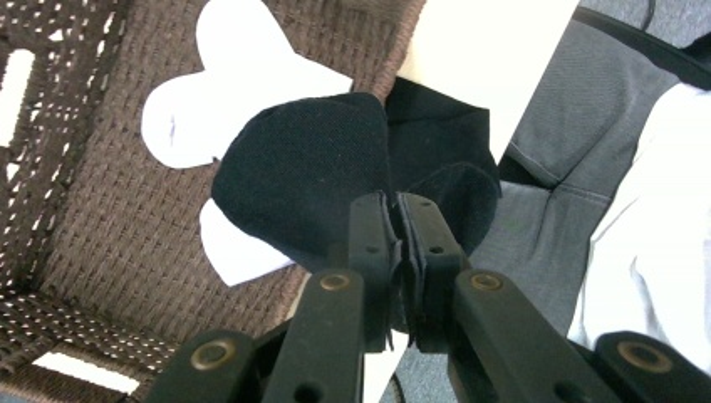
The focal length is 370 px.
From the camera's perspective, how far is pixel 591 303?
0.43 metres

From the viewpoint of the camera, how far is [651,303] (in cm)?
39.3

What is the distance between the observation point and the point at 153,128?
0.34m

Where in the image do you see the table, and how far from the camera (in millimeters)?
(513, 56), 350 millimeters

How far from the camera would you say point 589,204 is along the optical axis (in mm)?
440

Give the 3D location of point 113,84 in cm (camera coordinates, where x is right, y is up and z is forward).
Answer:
(-22.8, 11.0, 33.9)

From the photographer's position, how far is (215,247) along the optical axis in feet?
1.16

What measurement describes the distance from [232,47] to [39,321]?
304 millimetres

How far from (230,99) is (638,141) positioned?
0.46 m

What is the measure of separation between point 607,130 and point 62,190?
596mm

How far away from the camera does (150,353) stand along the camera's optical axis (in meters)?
0.35

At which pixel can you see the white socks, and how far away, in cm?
(243,93), 33.6 cm

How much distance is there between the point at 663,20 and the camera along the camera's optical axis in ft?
3.26

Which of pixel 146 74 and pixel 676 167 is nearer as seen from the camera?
pixel 146 74

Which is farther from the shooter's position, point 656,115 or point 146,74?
point 656,115

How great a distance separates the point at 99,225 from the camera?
14.13 inches

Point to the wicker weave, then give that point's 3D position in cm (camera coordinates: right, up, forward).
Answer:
(126,244), at (-23.0, -4.3, 36.3)

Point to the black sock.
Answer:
(304, 178)

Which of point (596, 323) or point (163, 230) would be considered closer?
point (163, 230)

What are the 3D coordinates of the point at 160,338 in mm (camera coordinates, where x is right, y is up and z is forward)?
(-202, -141, 373)

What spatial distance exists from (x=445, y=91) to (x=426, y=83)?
0.78 inches
